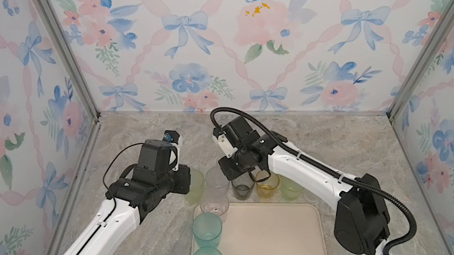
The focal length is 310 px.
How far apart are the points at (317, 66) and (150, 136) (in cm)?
66.9
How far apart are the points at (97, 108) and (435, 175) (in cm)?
126.6
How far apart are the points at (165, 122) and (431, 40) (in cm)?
96.3
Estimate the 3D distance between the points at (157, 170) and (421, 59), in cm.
98.6
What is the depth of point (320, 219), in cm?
94.8
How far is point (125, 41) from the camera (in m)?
1.044
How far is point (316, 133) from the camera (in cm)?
119.6
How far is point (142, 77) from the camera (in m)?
1.158
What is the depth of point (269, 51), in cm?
108.3
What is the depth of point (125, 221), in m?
0.523
